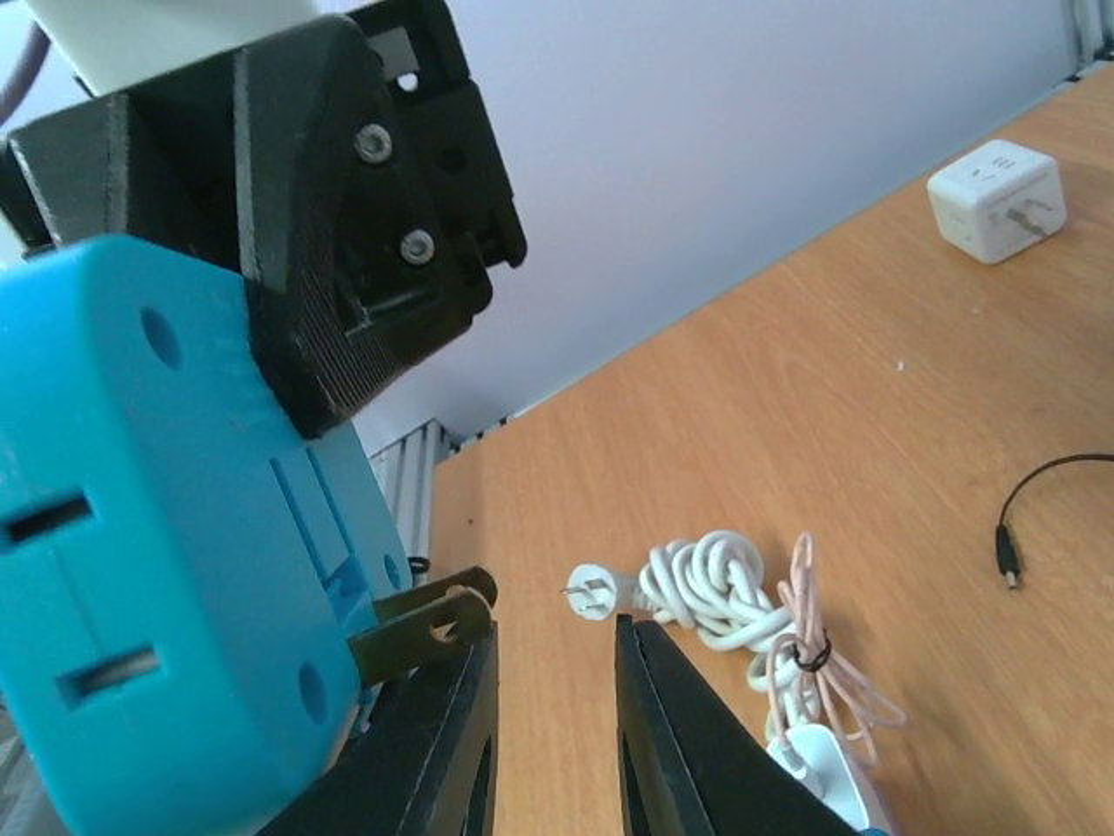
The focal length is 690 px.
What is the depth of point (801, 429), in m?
0.46
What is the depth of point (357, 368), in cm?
9.5
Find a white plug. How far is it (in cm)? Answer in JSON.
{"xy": [597, 591], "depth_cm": 40.5}
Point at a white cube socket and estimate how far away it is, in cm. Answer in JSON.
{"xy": [996, 199], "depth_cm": 43.7}
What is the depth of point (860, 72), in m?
0.61
